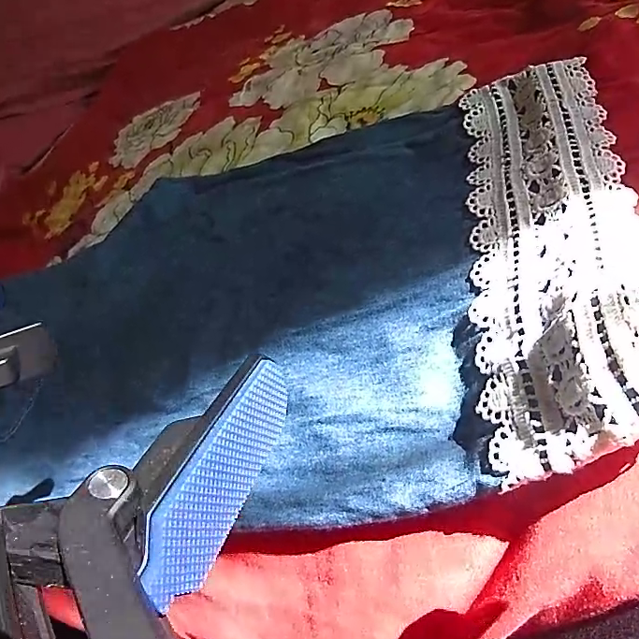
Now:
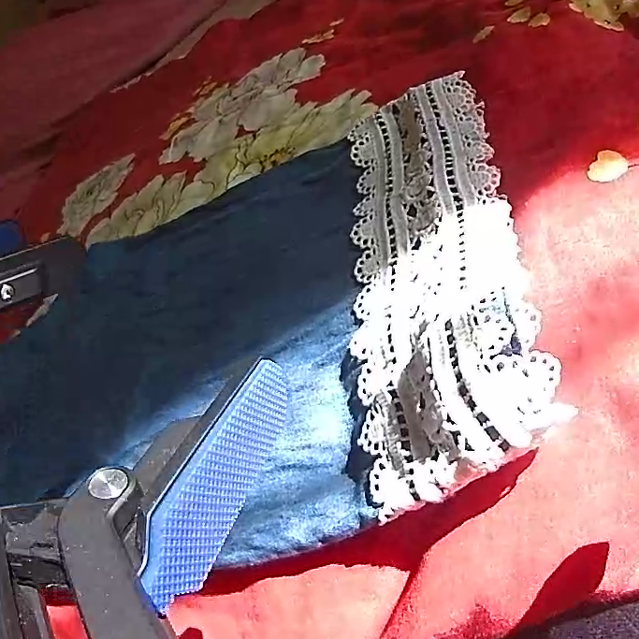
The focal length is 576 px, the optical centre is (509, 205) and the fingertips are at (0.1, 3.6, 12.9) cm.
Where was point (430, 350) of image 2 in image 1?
[575, 324]
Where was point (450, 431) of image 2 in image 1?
[594, 404]
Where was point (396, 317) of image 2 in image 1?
[523, 289]
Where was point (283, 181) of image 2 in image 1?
[382, 140]
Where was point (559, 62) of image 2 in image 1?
out of view
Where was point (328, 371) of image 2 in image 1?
[439, 336]
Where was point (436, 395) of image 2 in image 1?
[582, 368]
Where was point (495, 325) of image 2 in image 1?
out of view
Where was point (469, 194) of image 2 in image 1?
[595, 178]
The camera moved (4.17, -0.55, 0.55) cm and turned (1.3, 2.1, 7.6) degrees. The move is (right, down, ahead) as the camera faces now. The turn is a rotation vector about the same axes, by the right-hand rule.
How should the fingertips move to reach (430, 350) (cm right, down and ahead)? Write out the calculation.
Match in image 1: (575, 324)
Lens distortion: small
Corrected for the turn = (575, 324) rotated by (-1.3, -2.1, -7.6) degrees = (570, 329)
Parallax in x = 570 - 430 = 140 px
Pixels from centre = 570 - 509 = 61 px
Depth = (focal length * move right - pixels from centre * move ahead) / parallax = (576 * 4.17 - 61 * 0.55) / 140 = (2401.92 - 33.55) / 140 = 2368.37 / 140 = 16.9 cm
Right of the camera ~ -2.4 cm
Down from the camera ~ 4.4 cm
From the fingertips = (right, down, depth) - fingertips = (-2.4, 4.4, 16.9) - (0.1, 3.6, 12.9) = (-2.5, 0.8, 4.0) cm
Between the fingers? no
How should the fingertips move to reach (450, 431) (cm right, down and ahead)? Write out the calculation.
Match in image 1: (594, 404)
Lens distortion: noticeable, but triangulation still works here
Corrected for the turn = (594, 404) rotated by (-1.3, -2.1, -7.6) degrees = (600, 406)
Parallax in x = 600 - 450 = 150 px
Pixels from centre = 600 - 509 = 91 px
Depth = (focal length * move right - pixels from centre * move ahead) / parallax = (576 * 4.17 - 91 * 0.55) / 150 = (2401.92 - 50.05) / 150 = 2351.87 / 150 = 15.7 cm
Right of the camera ~ -1.7 cm
Down from the camera ~ 6.6 cm
From the fingertips = (right, down, depth) - fingertips = (-1.7, 6.6, 15.7) - (0.1, 3.6, 12.9) = (-1.8, 3.0, 2.8) cm
Between the fingers? no
